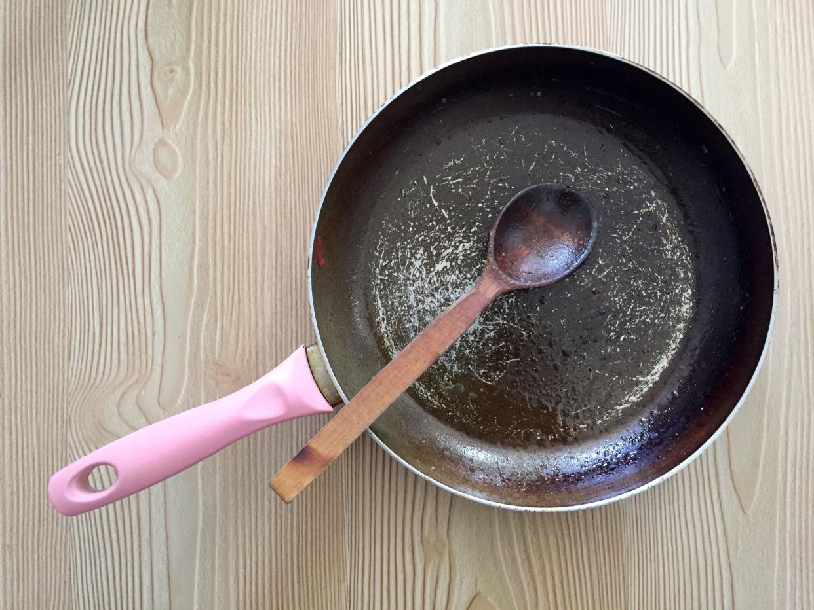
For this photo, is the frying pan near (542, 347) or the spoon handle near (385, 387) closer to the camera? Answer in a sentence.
Between the frying pan near (542, 347) and the spoon handle near (385, 387), the lens is nearest to the spoon handle.

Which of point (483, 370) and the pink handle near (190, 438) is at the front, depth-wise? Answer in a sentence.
Between point (483, 370) and the pink handle near (190, 438), the one that comes first in depth is the pink handle near (190, 438).

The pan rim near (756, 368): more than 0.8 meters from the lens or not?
No.

